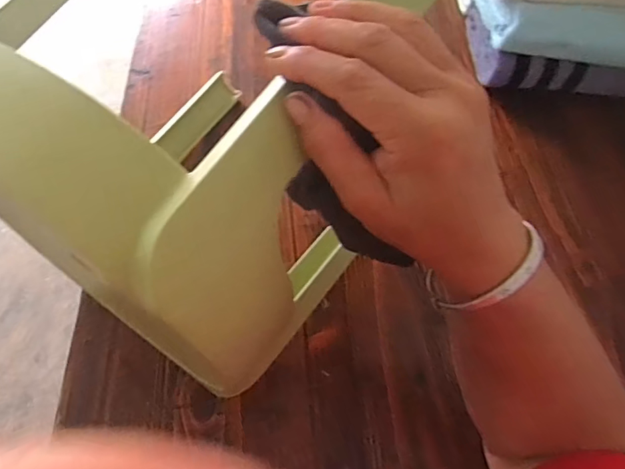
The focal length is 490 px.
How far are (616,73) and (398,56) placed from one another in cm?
47.5

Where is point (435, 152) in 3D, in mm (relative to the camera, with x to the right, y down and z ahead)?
(48, -34, 200)

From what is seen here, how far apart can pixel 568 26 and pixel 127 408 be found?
57.1 centimetres

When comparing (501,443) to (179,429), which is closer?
(501,443)

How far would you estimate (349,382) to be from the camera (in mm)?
429

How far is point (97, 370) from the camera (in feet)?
1.319

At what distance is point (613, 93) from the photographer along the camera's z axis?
58.6 centimetres

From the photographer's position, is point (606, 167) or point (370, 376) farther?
point (606, 167)

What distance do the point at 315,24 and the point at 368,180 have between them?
0.075 metres

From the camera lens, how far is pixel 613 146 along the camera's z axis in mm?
571

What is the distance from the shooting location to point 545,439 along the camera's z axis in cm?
33.9

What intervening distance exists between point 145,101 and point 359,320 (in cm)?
34.1

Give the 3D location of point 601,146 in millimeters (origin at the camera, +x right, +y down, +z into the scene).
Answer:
(317, -102, 577)

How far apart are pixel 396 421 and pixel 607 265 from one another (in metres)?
0.253

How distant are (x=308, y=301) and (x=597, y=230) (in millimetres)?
313

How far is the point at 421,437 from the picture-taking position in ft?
1.363

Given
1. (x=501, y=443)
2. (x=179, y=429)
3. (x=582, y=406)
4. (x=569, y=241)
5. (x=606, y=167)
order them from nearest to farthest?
(x=582, y=406) < (x=501, y=443) < (x=179, y=429) < (x=569, y=241) < (x=606, y=167)

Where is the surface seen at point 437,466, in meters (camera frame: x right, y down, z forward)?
(0.091, 0.174, 0.405)

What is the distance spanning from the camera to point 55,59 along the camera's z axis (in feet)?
2.042

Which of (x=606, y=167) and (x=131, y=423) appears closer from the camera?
(x=131, y=423)

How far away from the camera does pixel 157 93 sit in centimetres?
54.6

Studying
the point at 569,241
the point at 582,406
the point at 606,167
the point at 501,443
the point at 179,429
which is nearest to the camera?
the point at 582,406

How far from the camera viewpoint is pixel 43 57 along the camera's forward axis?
0.619m
